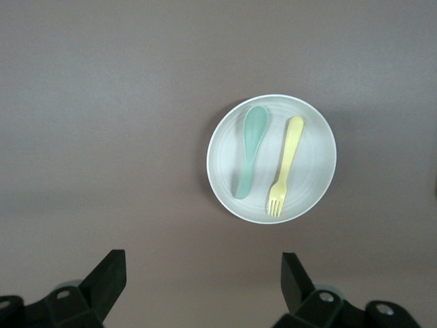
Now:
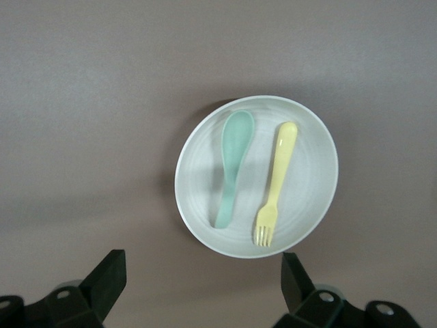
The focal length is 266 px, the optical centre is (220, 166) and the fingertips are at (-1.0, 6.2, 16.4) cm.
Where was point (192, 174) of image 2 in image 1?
[220, 154]
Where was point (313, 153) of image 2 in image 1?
[316, 142]
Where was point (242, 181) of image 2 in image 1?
[258, 161]
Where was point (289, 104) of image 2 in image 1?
[297, 102]
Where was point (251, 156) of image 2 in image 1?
[266, 142]
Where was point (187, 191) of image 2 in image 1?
[216, 167]
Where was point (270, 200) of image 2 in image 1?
[280, 179]
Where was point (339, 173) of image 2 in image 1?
[337, 159]
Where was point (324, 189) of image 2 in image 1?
[326, 172]
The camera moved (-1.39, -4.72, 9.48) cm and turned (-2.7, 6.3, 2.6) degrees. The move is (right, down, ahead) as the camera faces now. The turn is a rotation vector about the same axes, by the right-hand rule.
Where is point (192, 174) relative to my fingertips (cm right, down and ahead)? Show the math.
Same point in image 1: (220, 154)
Lens distortion: small
Without the rotation = (220, 154) rotated by (2.7, -6.3, -2.6) degrees = (190, 142)
Disparity in y = 142 - 174 = -32 px
Pixels from centre = 142 - 166 = -24 px
Depth = (focal length * move down - pixels from centre * move ahead) / disparity = (266 * (-4.72) - (-24) * 9.48) / (-32) = (-1255.52 - (-227.52)) / (-32) = -1028 / (-32) = 32.1 cm
Right of the camera = (x - centre x) * depth / focal length = (192 - 220) * 32.1 / 266 = -3.4 cm
Down from the camera = (y - centre y) * depth / focal length = (174 - 166) * 32.1 / 266 = 1.0 cm
Offset = (right, down, depth) - fingertips = (-3.4, 1.0, 32.1) - (-1.0, 6.2, 16.4) = (-2.4, -5.2, 15.7) cm
Would closing now pinch that exact spot? no
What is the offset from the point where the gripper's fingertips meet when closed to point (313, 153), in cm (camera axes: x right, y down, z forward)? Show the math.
Same point in image 1: (316, 142)
Lens distortion: small
Without the rotation = (316, 142) rotated by (2.7, -6.3, -2.6) degrees = (283, 127)
Disparity in x = 283 - 313 = -30 px
Pixels from centre = 283 - 220 = 63 px
Depth = (focal length * move right - pixels from centre * move ahead) / disparity = (266 * (-1.39) - 63 * 9.48) / (-30) = (-369.74 - 597.24) / (-30) = -966.98 / (-30) = 32.2 cm
Right of the camera = (x - centre x) * depth / focal length = (313 - 220) * 32.2 / 266 = 11.3 cm
Down from the camera = (y - centre y) * depth / focal length = (153 - 166) * 32.2 / 266 = -1.6 cm
Offset = (right, down, depth) - fingertips = (11.3, -1.6, 32.2) - (-1.0, 6.2, 16.4) = (12.3, -7.8, 15.8) cm
Would closing now pinch that exact spot? no
